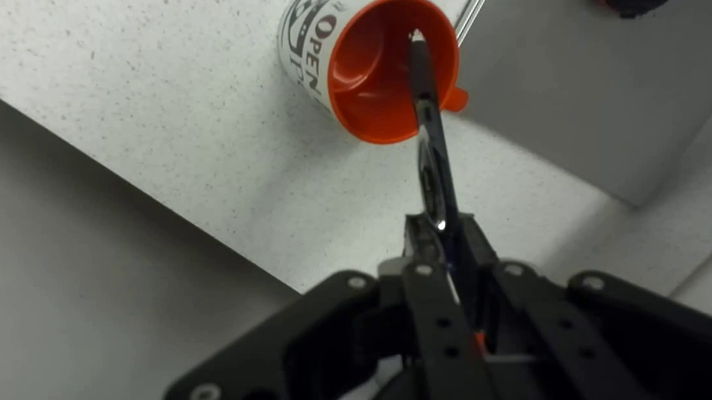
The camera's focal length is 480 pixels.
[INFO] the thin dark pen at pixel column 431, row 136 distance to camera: 18.2 cm
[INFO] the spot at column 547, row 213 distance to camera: 53.0 cm
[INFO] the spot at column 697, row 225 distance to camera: 57.3 cm
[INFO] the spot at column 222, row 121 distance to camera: 33.3 cm
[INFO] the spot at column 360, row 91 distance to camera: 34.1 cm
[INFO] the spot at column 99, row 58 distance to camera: 28.4 cm
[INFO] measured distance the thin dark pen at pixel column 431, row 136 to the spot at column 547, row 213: 39.5 cm
